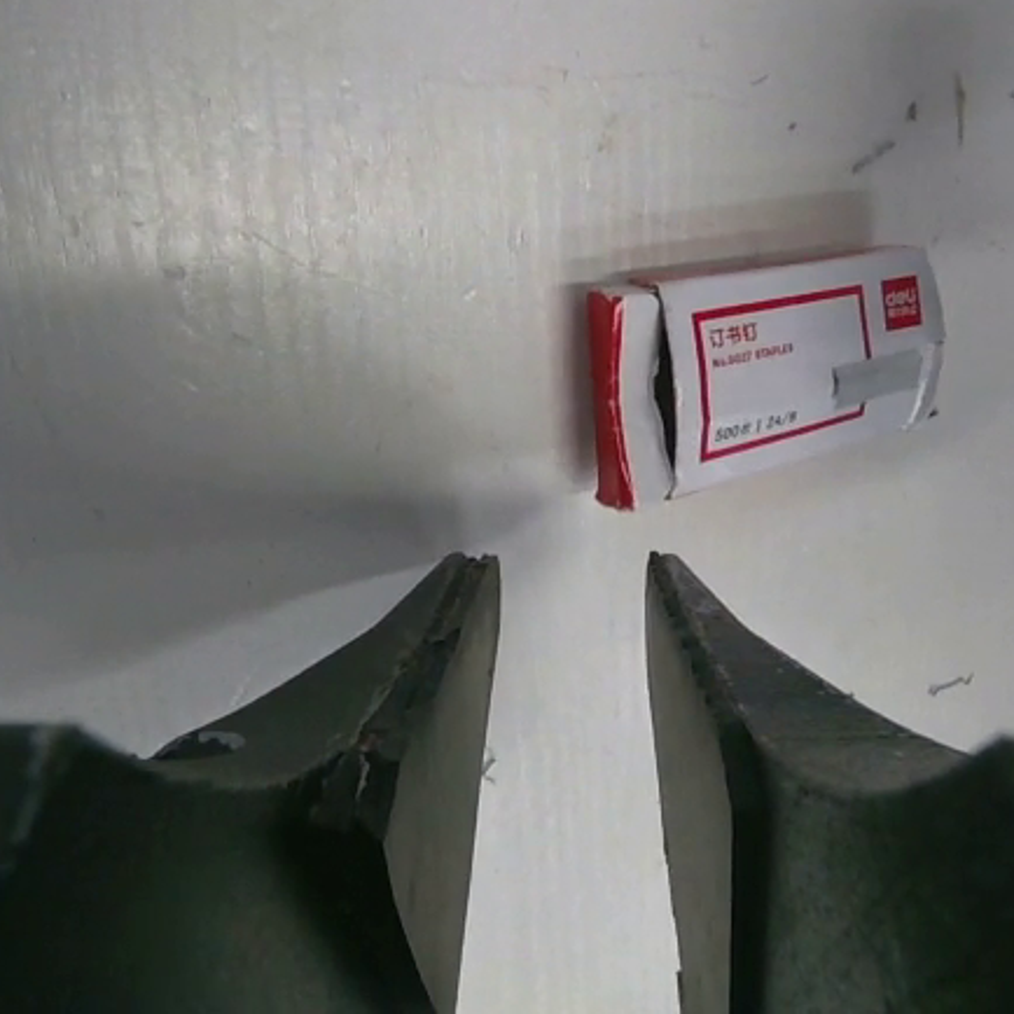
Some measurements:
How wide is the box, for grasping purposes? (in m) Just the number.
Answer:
0.037
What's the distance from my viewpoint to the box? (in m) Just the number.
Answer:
0.161
